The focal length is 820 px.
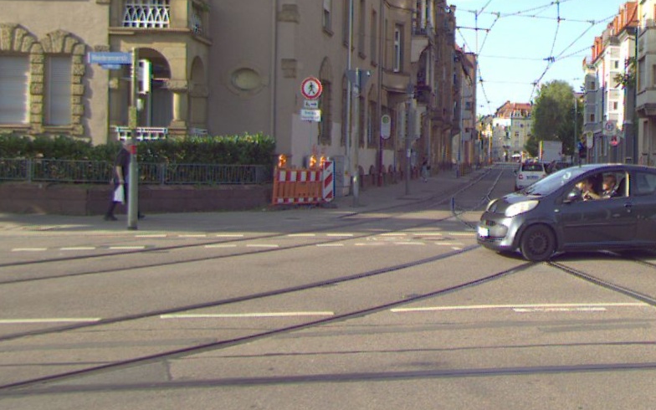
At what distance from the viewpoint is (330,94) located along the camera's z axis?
3056 cm

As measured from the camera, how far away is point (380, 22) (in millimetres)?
40673

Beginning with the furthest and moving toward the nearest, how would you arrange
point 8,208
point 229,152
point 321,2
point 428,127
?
point 428,127 → point 321,2 → point 229,152 → point 8,208

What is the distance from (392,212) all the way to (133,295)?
11570 millimetres

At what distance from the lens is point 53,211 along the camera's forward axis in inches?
717

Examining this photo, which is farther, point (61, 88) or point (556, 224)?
point (61, 88)

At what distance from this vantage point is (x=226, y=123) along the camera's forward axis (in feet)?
82.9

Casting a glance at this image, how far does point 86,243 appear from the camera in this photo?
12.7m

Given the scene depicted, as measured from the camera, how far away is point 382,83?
139ft

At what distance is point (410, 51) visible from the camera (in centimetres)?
5082

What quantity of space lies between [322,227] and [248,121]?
10.2 meters

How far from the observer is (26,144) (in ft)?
67.2

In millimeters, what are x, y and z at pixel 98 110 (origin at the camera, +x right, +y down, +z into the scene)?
(-6168, -2522, 23802)

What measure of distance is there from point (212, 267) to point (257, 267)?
20.8 inches

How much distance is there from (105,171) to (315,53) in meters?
11.4

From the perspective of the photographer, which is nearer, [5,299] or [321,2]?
[5,299]

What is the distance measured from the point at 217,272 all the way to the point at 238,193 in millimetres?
12133

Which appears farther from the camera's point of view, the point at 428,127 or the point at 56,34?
the point at 428,127

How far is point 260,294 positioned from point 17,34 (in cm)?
1797

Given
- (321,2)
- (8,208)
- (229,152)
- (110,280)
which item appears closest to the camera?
(110,280)

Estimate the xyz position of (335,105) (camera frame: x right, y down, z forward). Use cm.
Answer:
(34, -362, 3147)

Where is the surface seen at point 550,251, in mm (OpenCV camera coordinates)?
(3370, 685, 12203)

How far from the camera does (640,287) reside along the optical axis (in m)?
8.91
